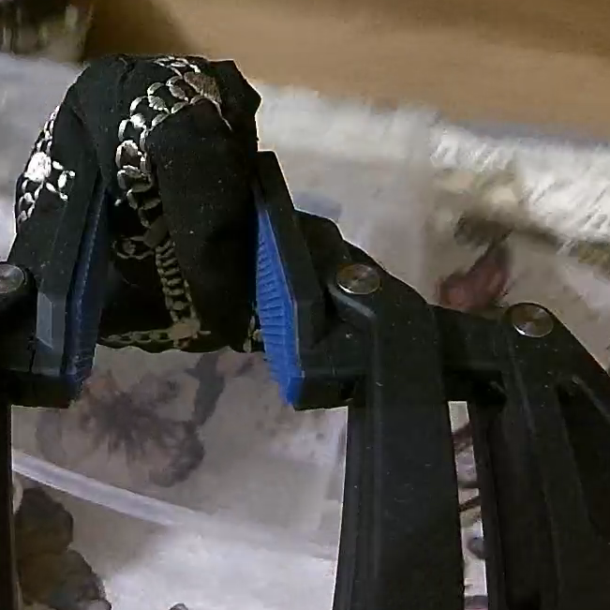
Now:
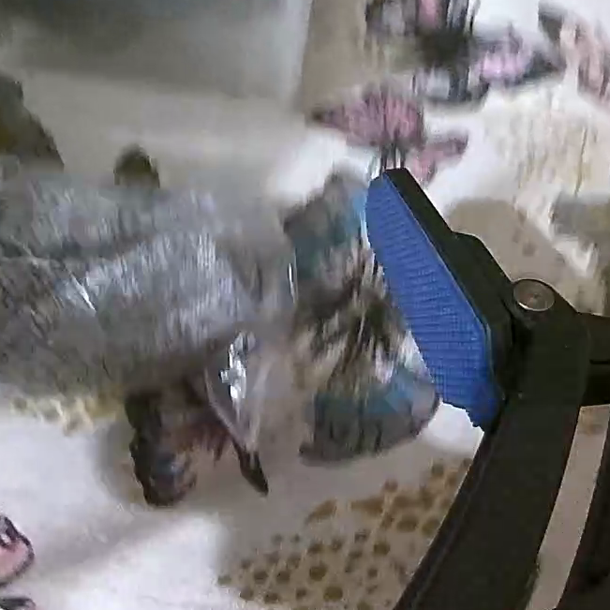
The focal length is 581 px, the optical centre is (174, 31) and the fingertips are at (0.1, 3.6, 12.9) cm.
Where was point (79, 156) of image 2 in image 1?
[125, 605]
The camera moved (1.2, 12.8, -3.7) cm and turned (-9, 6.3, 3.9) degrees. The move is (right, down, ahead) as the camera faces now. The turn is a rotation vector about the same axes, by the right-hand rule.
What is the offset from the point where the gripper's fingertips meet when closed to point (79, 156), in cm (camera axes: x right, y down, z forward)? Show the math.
Match in image 1: (125, 605)
Lens distortion: too large to triangulate
Estimated depth ≈ 18.2 cm
Right of the camera ≈ -3.1 cm
Down from the camera ≈ 4.1 cm
From the fingertips = (right, down, depth) - fingertips = (-3.1, 4.1, 18.2) - (0.1, 3.6, 12.9) = (-3.2, 0.5, 5.3) cm
Between the fingers? no
